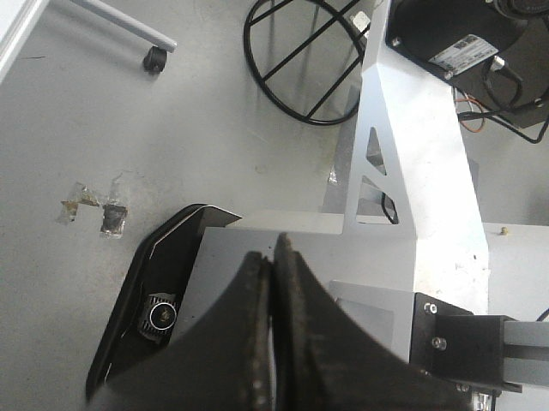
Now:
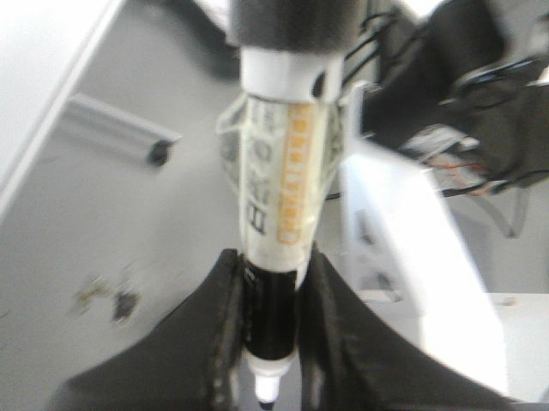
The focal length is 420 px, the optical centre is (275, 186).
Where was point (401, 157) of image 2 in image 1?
[423, 73]
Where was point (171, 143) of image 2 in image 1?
[168, 51]
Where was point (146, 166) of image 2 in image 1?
[140, 74]
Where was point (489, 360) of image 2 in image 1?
[478, 286]
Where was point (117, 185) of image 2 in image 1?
[106, 93]
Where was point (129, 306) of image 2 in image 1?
[117, 217]
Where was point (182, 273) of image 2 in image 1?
[172, 189]
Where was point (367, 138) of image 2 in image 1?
[393, 46]
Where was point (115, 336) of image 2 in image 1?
[103, 245]
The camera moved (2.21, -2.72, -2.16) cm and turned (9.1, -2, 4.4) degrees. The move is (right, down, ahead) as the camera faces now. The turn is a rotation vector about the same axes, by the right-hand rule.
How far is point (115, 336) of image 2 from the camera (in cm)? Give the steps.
Match in image 1: (103, 245)
Lens distortion: small
With the camera's turn undone = (103, 245) rotated by (-9.1, 2, -4.4) degrees = (121, 327)
Shift in y = 327 - 336 = -9 px, too small to triangulate
Depth by eye ≈ 93.1 cm
